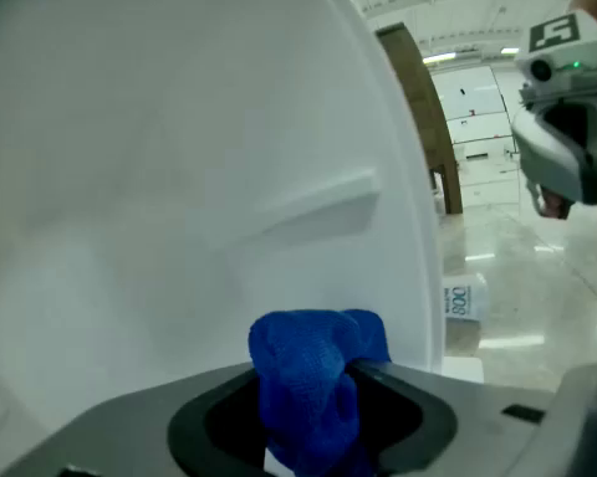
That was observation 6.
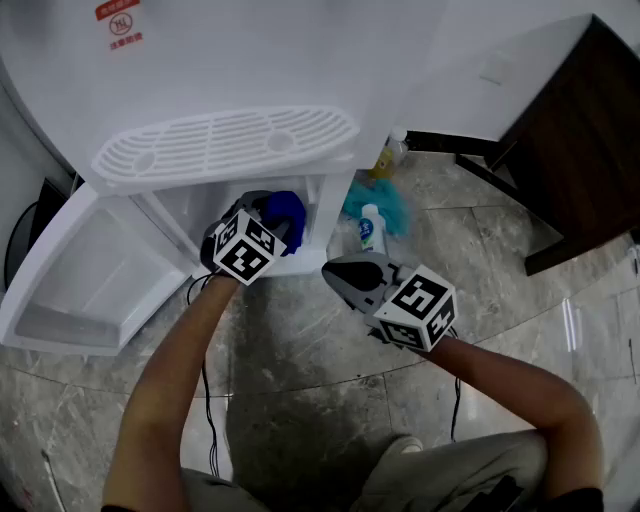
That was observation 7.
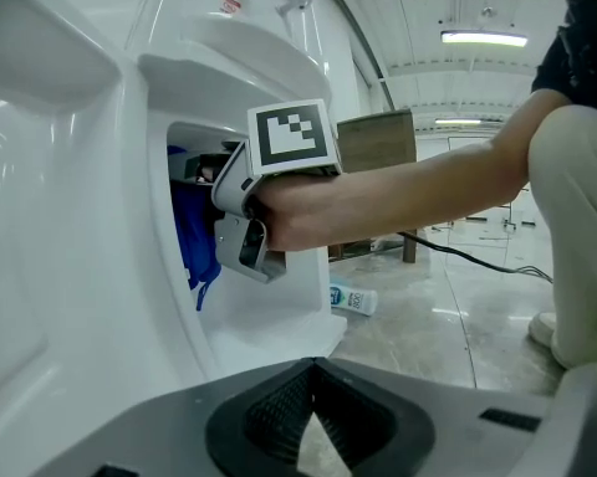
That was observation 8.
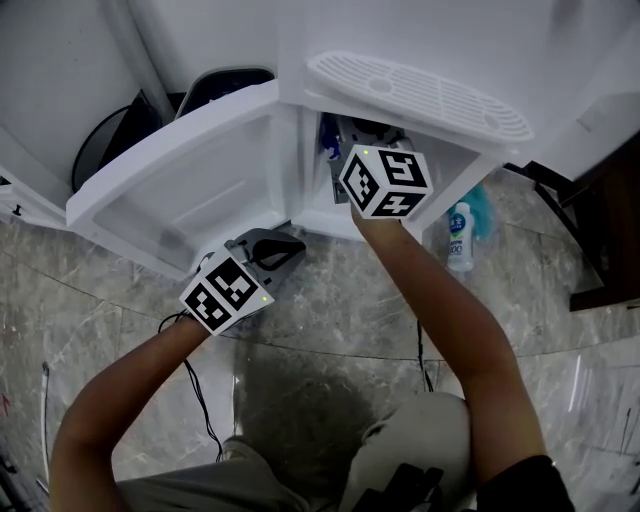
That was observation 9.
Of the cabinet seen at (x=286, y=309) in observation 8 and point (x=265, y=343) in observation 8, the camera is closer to point (x=265, y=343) in observation 8.
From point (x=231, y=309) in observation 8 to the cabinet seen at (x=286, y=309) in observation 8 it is 4.6 inches.
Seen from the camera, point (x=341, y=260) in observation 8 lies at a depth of 39.5 inches.
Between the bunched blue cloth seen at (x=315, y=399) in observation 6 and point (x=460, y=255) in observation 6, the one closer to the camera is the bunched blue cloth seen at (x=315, y=399) in observation 6.
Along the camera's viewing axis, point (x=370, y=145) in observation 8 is 34.2 inches out.
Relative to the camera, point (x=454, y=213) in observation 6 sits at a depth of 23.3 inches.
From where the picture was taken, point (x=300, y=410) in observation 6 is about 2.0 inches away.
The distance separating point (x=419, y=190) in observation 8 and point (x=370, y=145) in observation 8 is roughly 35.1 inches.
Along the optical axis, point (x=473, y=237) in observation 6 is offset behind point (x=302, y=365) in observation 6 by 12.8 inches.
